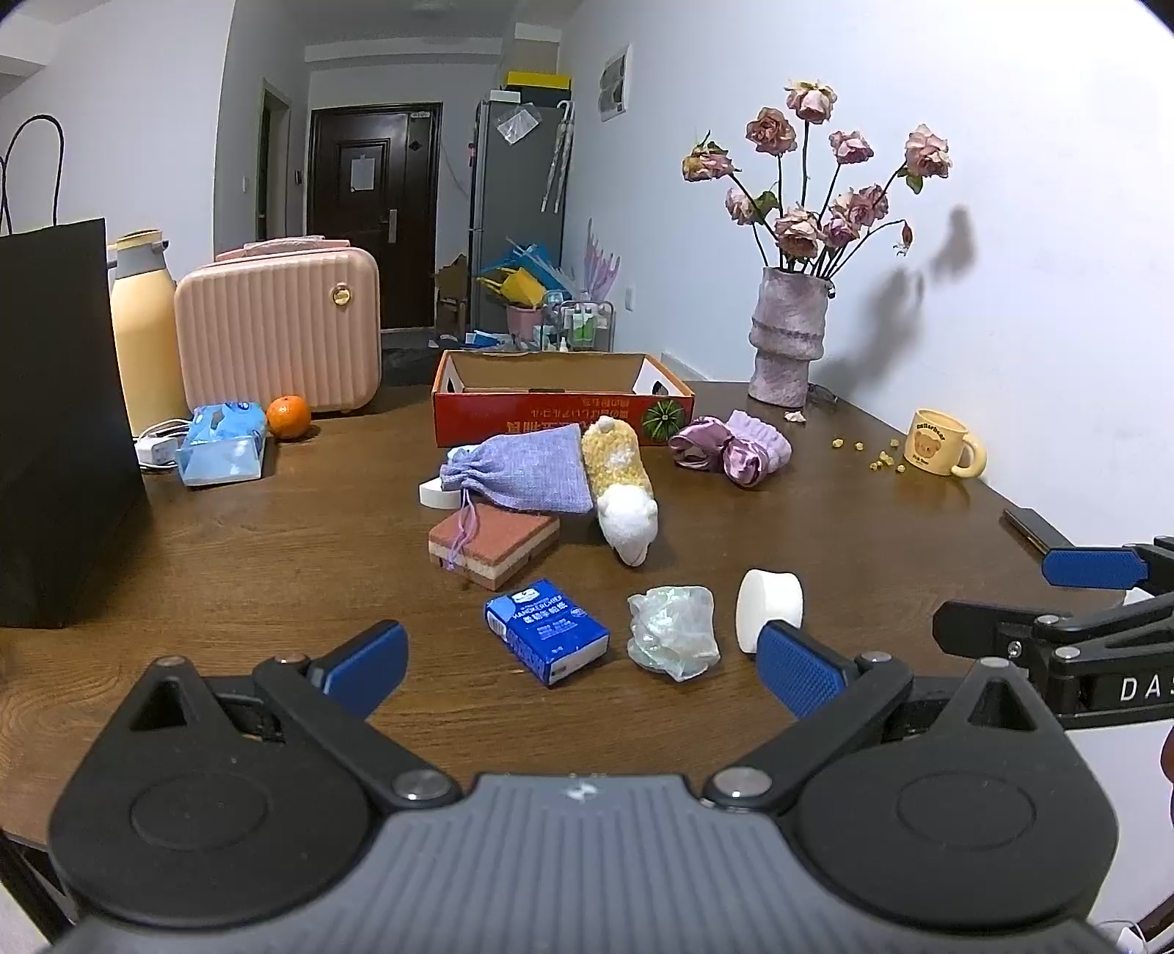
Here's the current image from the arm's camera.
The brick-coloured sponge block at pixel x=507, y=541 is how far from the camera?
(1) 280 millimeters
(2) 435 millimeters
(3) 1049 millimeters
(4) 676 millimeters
(2) 435 millimeters
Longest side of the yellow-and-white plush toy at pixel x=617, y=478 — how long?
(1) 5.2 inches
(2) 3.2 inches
(1) 5.2 inches
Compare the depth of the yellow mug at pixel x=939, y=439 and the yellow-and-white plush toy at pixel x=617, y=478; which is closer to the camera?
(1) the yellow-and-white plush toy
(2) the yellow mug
(1) the yellow-and-white plush toy
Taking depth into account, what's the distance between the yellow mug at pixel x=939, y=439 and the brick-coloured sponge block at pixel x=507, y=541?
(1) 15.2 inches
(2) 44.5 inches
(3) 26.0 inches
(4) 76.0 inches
(3) 26.0 inches
